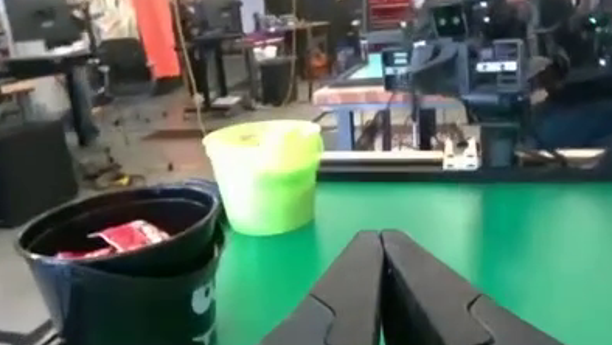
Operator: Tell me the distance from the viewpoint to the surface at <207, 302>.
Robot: 39.3 cm
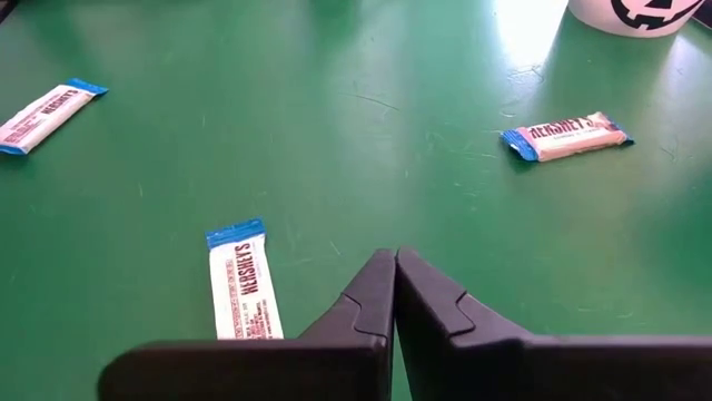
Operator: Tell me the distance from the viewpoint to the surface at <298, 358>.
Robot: 3.4 cm
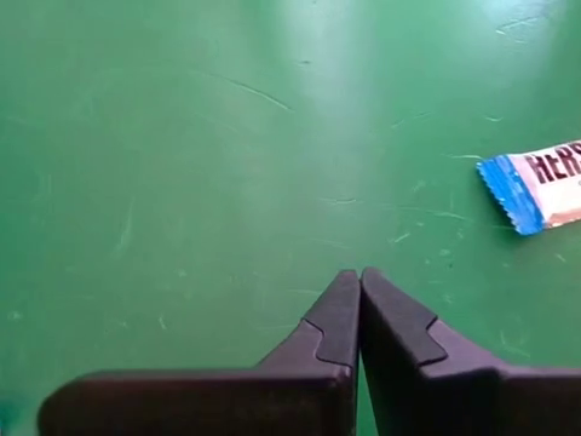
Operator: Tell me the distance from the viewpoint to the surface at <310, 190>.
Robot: 15.1 cm
